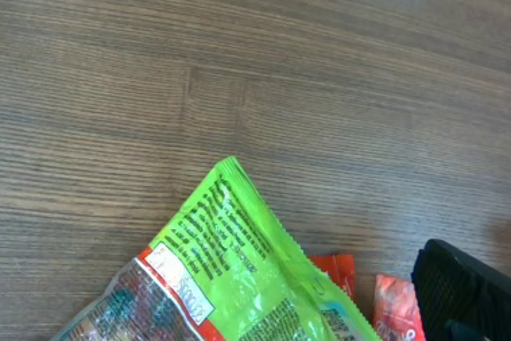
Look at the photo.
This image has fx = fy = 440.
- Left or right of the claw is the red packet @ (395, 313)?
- Right.
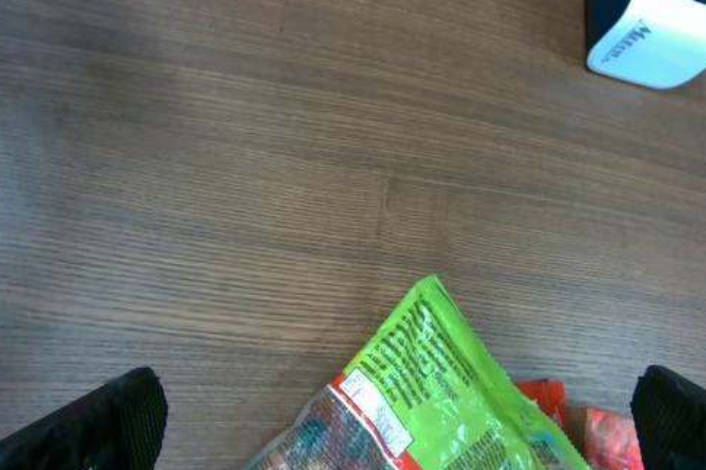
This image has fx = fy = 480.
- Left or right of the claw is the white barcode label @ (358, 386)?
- Left.
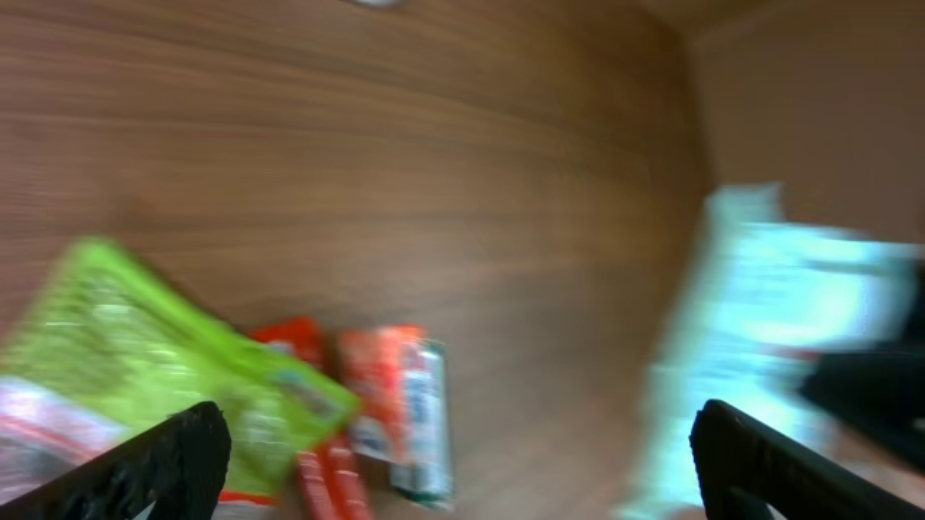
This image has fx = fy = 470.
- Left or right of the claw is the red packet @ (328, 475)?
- Left.
